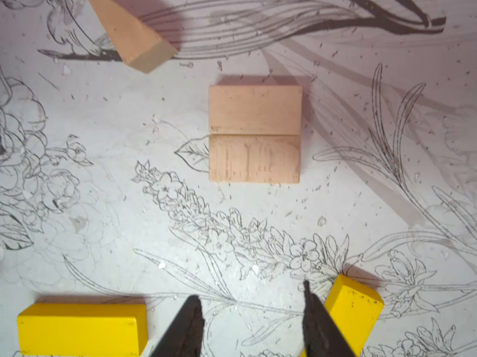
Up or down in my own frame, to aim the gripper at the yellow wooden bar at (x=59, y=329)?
To aim directly at the yellow wooden bar at (x=59, y=329), the end effector must shift, in its own frame, down.

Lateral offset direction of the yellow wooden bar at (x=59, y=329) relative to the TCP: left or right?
Left.

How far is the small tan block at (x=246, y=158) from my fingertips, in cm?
The fingertips are 9.5 cm from the small tan block at (x=246, y=158).

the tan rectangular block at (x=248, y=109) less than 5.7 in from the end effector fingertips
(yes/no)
yes

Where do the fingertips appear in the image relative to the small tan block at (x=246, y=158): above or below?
In the image, the fingertips are below the small tan block at (x=246, y=158).

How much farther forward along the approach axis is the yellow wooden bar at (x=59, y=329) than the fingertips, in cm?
I'd say 5.9 cm.

